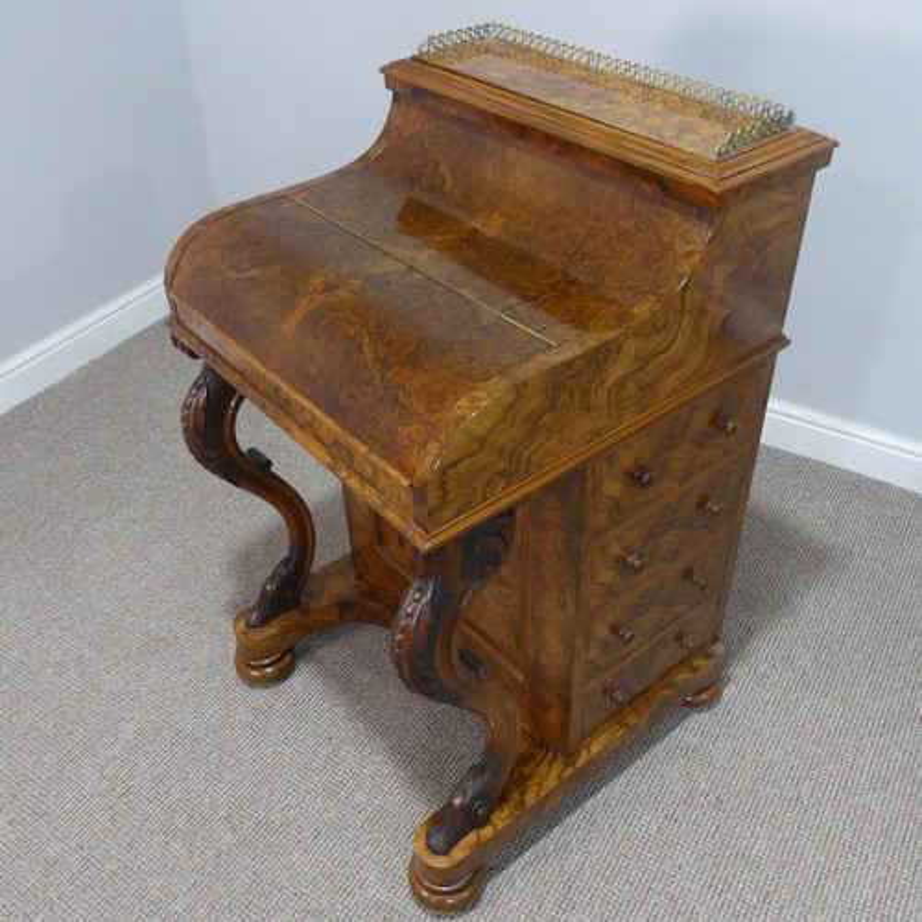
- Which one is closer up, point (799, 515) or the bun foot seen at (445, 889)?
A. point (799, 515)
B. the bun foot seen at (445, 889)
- B
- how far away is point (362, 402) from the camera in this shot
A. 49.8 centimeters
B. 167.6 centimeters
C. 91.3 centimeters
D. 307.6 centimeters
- B
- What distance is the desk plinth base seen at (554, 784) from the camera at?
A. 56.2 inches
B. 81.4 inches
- B
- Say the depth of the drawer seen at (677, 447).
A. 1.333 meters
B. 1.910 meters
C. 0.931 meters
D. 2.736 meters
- B
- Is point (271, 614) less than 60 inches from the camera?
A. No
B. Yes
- A
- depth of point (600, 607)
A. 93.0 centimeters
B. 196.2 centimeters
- B
